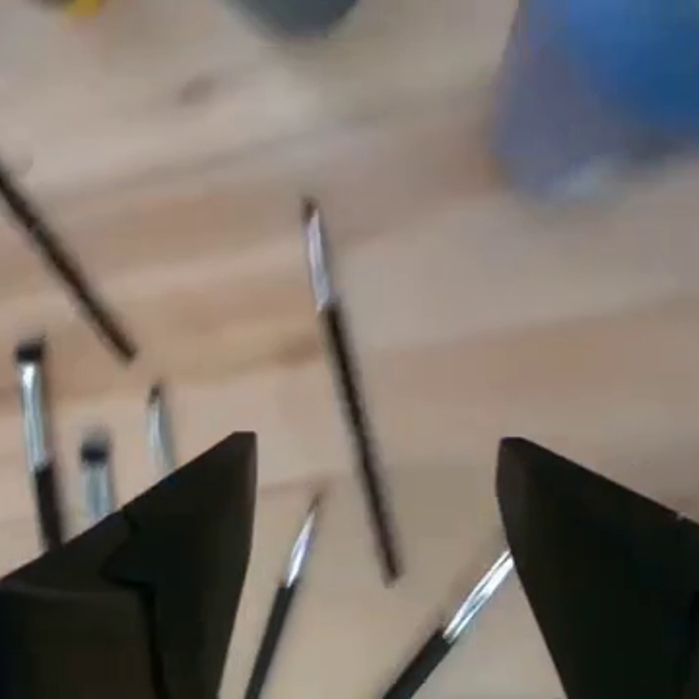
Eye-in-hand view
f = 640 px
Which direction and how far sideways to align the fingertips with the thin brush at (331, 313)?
left 0.008 m

